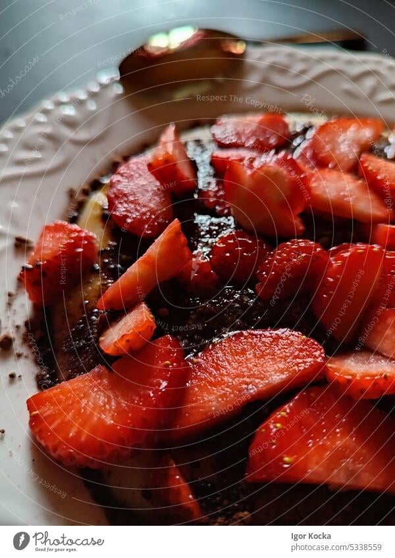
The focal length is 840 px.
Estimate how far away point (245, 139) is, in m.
0.217
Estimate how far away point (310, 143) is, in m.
0.214
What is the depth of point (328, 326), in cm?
18.4
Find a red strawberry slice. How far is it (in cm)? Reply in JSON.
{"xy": [110, 407], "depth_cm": 17.4}
